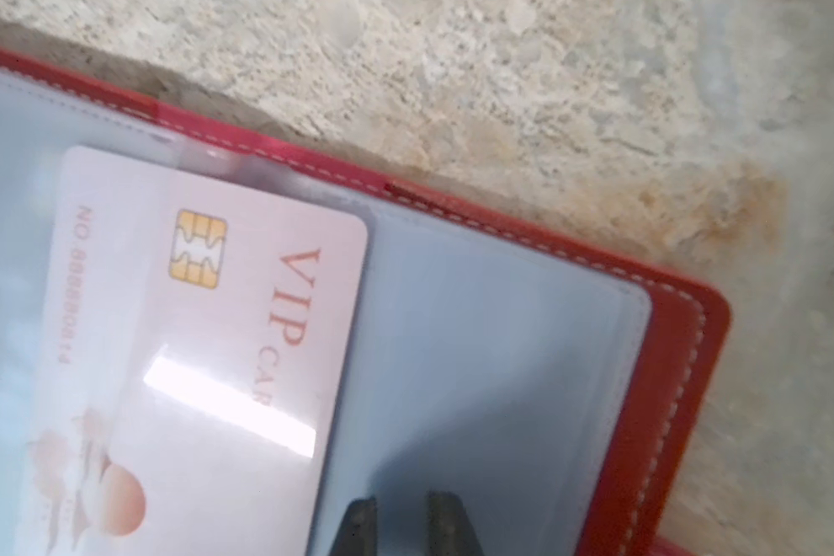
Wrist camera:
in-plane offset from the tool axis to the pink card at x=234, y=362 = 3 cm to the left / 2 cm up.
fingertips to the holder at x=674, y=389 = 5 cm to the right / 2 cm up / 1 cm forward.
